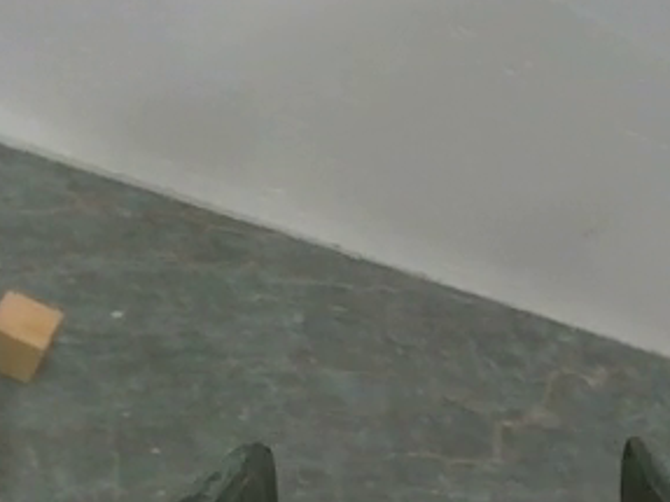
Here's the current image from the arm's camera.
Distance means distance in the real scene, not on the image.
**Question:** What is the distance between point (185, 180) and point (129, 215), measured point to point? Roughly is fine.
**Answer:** 6cm

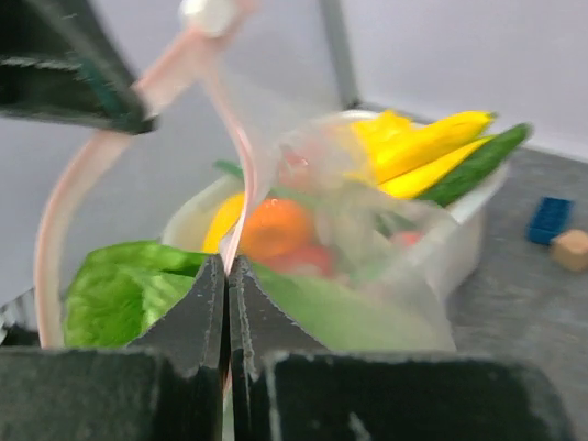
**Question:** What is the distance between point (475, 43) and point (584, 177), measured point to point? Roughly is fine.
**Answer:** 25cm

